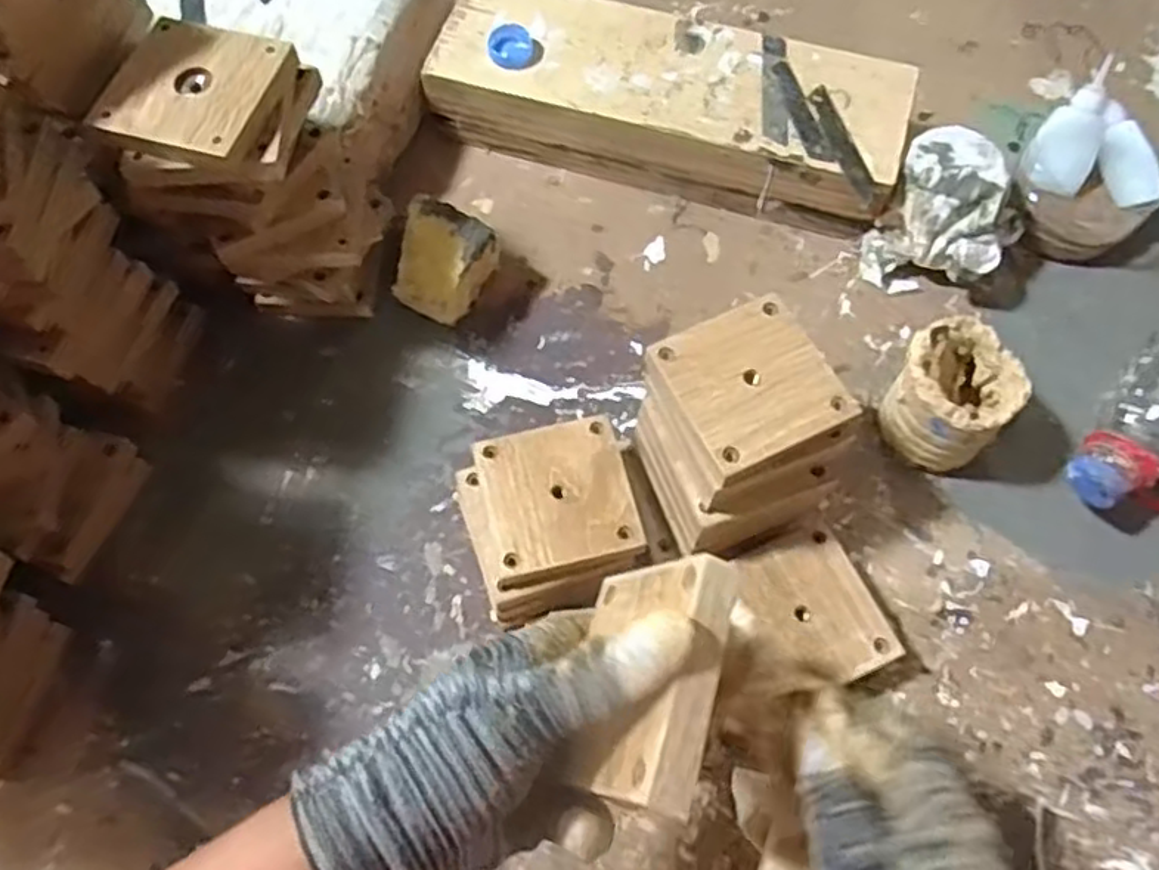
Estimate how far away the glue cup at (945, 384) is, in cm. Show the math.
Endpoints: (890, 446), (999, 337)
True size ≈ 9.4 cm
Size in pixels = √((999 − 890)² + (446 − 337)²) = 154 px
Focal length ≈ 850 px
Distance from the camera = focal length × true size / size in pixels = 850 × 9.4 / 154 = 51.9 cm
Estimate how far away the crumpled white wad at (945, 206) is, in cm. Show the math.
Endpoints: (955, 125), (955, 283)
True size ≈ 10.8 cm
Size in pixels = 283 − 125 = 158 px
Distance from the camera = focal length × true size / size in pixels = 850 × 10.8 / 158 = 58.1 cm
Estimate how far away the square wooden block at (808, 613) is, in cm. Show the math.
Endpoints: (771, 541), (861, 679)
True size ≈ 9.2 cm
Size in pixels = √((861 − 771)² + (679 − 541)²) = 165 px
Distance from the camera = focal length × true size / size in pixels = 850 × 9.2 / 165 = 47.4 cm
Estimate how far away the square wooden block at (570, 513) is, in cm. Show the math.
Endpoints: (487, 525), (632, 488)
True size ≈ 8.3 cm
Size in pixels = √((632 − 487)² + (525 − 488)²) = 150 px
Distance from the camera = focal length × true size / size in pixels = 850 × 8.3 / 150 = 47.0 cm
